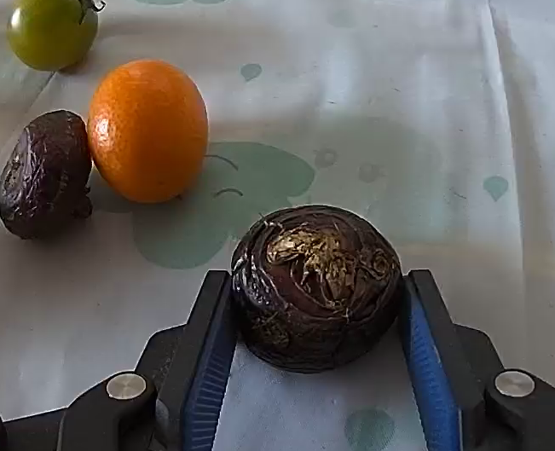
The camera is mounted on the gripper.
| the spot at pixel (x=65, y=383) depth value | 12.4 centimeters |
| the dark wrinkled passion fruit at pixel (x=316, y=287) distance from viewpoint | 10.8 centimeters |
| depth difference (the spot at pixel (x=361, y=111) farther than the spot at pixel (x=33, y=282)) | 2.4 centimeters |
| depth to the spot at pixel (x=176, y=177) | 13.7 centimeters |
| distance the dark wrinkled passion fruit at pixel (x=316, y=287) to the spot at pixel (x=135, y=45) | 13.4 centimeters |
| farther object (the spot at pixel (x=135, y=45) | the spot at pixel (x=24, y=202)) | the spot at pixel (x=135, y=45) |
